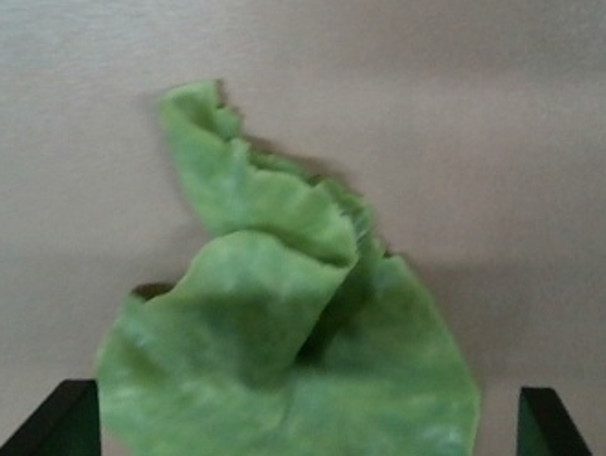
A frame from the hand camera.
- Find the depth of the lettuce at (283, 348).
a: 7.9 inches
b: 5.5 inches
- a: 7.9 inches
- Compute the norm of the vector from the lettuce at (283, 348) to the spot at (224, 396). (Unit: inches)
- 1.0 inches.
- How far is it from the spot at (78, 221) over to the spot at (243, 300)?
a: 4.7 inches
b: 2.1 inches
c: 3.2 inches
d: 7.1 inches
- b: 2.1 inches
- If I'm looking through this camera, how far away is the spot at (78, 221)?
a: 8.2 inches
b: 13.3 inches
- a: 8.2 inches
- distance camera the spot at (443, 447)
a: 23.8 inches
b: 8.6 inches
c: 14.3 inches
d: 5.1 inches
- b: 8.6 inches
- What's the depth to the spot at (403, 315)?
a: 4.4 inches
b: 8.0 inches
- b: 8.0 inches
